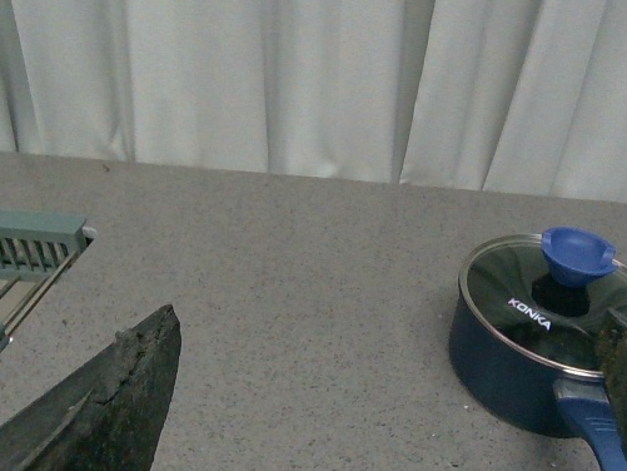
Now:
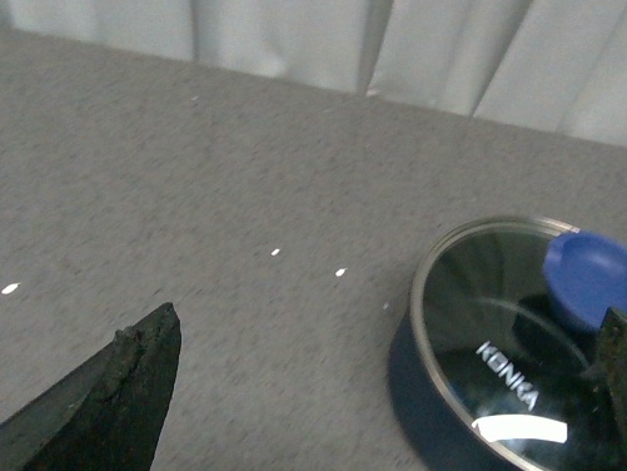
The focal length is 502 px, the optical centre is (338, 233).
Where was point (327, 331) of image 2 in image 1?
[401, 333]
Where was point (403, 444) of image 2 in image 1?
[469, 398]
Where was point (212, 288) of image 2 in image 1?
[314, 312]
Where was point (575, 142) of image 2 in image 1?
[565, 200]
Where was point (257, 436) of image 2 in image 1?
[365, 397]
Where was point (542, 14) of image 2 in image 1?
[520, 110]
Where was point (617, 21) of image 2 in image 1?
[575, 110]
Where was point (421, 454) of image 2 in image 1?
[483, 400]
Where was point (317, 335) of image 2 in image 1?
[394, 336]
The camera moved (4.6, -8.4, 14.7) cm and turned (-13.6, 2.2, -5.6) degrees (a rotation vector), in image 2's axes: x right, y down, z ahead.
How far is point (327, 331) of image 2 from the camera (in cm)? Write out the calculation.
Same point in image 1: (401, 333)
Lens distortion: small
With the camera's turn undone = (401, 333) rotated by (13.6, -2.2, 5.6) degrees = (376, 217)
Parallax in y = 217 - 331 = -114 px
Pixels from centre = 217 - 233 = -16 px
Depth = (focal length * move down - pixels from centre * move ahead) / parallax = (502 * (-8.4) - (-16) * 14.7) / (-114) = (-4216.8 - (-235.2)) / (-114) = -3981.6 / (-114) = 34.9 cm
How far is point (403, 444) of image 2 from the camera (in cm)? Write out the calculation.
Same point in image 1: (469, 398)
Lens distortion: small
With the camera's turn undone = (469, 398) rotated by (13.6, -2.2, 5.6) degrees = (433, 283)
Parallax in y = 283 - 444 = -161 px
Pixels from centre = 283 - 233 = 50 px
Depth = (focal length * move down - pixels from centre * move ahead) / parallax = (502 * (-8.4) - 50 * 14.7) / (-161) = (-4216.8 - 735) / (-161) = -4951.8 / (-161) = 30.8 cm
